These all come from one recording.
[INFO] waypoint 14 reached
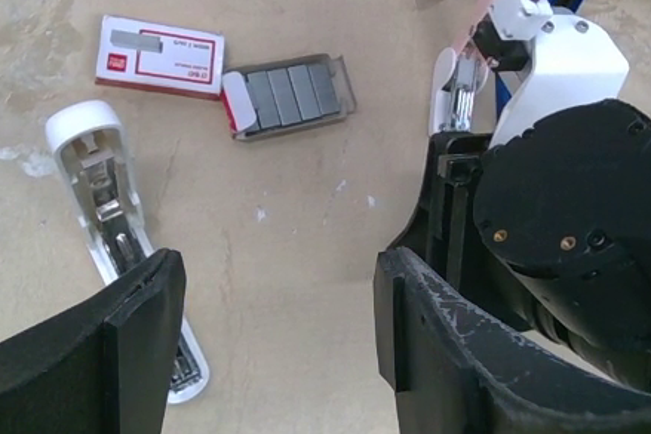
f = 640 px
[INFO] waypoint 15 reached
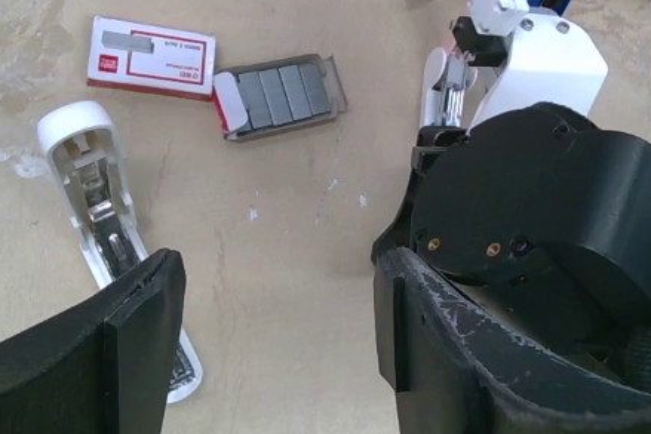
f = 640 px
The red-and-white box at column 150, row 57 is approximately 0.036 metres in width.
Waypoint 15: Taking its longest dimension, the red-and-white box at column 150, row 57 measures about 0.067 metres.
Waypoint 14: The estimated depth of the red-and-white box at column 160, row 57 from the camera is 0.356 metres.
